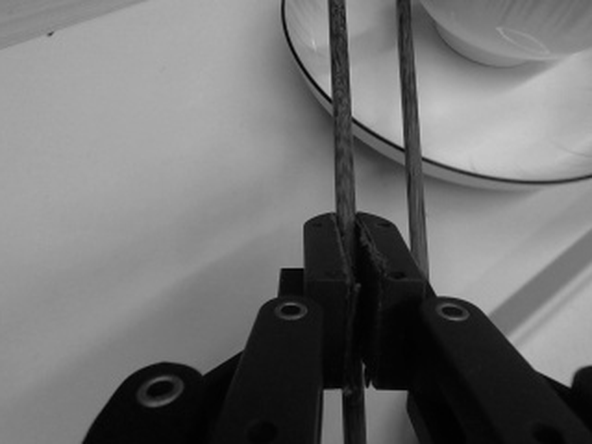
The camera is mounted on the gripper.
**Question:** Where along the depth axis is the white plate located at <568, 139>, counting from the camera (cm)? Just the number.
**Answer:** 17.9

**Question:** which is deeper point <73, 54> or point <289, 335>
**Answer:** point <73, 54>

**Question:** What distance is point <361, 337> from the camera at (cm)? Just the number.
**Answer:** 8.6

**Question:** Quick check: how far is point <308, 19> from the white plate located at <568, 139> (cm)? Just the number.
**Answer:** 13.5

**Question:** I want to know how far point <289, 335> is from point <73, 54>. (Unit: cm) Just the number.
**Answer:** 20.4

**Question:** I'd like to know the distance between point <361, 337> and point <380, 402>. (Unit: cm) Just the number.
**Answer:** 4.9

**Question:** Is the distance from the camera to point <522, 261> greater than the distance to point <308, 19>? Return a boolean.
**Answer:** false

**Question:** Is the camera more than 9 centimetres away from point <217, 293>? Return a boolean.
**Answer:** true

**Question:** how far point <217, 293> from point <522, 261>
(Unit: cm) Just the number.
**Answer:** 12.2

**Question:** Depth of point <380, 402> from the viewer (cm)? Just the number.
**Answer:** 12.2

